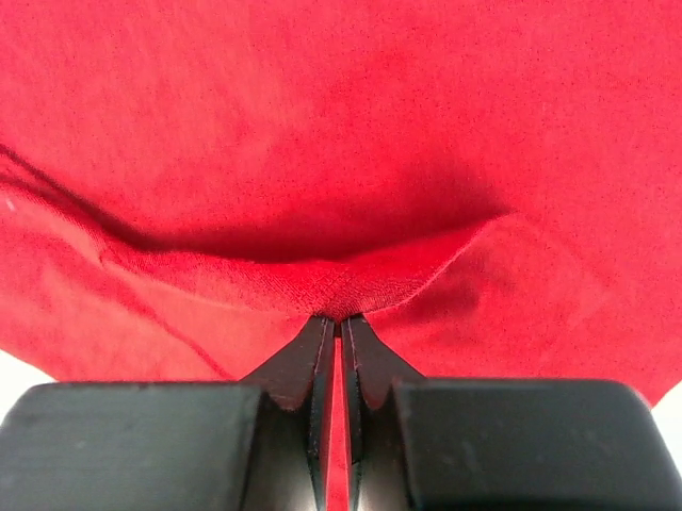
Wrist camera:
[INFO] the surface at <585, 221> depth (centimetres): 18.9
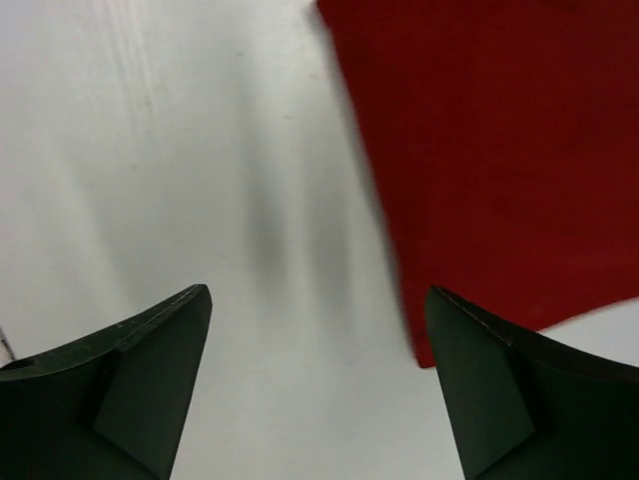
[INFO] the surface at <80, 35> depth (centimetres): 18.6
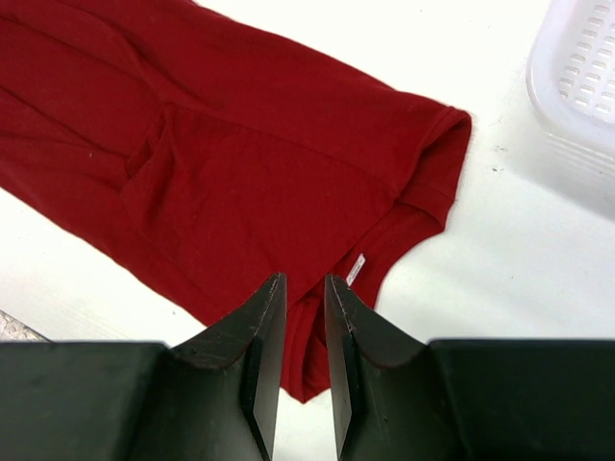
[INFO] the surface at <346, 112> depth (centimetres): 31.3
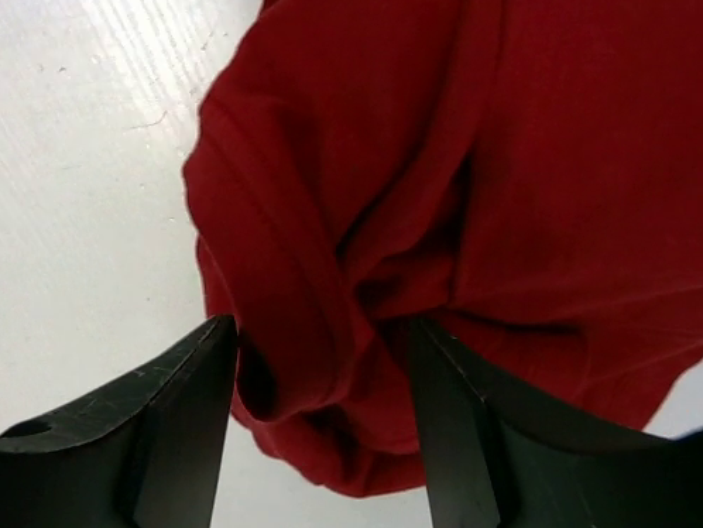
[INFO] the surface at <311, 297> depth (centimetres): 13.7
